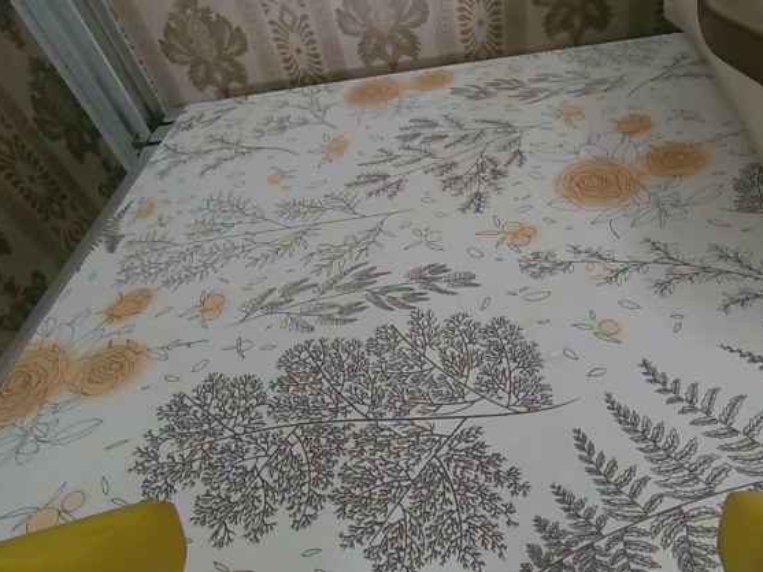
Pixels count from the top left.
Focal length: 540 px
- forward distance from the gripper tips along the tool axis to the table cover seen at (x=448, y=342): 118 mm
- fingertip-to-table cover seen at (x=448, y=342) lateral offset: right by 3 mm
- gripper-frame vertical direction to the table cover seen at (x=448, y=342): down
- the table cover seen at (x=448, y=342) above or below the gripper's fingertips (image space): above
